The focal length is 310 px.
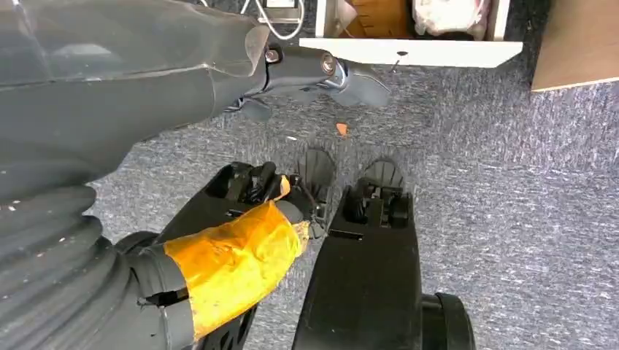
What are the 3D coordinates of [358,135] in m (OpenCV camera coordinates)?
(0.109, -0.103, 0.785)

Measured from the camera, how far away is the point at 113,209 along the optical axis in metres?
1.02

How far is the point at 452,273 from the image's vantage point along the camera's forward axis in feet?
2.60

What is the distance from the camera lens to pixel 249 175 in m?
0.40

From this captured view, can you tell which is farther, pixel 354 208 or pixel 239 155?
pixel 239 155

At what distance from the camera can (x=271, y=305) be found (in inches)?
39.76

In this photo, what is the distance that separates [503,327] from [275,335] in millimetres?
671

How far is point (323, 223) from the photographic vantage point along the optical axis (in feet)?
2.78

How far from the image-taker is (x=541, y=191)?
0.71 meters

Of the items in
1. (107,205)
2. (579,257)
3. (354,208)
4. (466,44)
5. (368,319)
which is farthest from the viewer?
(107,205)

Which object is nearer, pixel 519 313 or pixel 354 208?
pixel 354 208

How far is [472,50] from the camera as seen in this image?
0.58 m

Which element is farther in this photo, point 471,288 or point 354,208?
point 471,288

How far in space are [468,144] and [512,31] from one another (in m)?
0.25

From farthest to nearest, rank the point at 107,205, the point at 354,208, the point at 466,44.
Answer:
the point at 107,205, the point at 466,44, the point at 354,208

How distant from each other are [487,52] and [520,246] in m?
0.47

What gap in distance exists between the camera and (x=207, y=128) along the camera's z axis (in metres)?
0.88

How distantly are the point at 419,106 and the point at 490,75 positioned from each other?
0.16 m

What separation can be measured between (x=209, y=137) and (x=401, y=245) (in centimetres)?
71.4

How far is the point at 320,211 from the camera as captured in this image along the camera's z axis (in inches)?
32.69

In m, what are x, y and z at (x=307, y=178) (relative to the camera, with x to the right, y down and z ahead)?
(-0.018, 0.005, 0.833)

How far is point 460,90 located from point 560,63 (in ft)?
0.60

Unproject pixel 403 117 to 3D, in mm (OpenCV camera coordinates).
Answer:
(214, -141, 751)
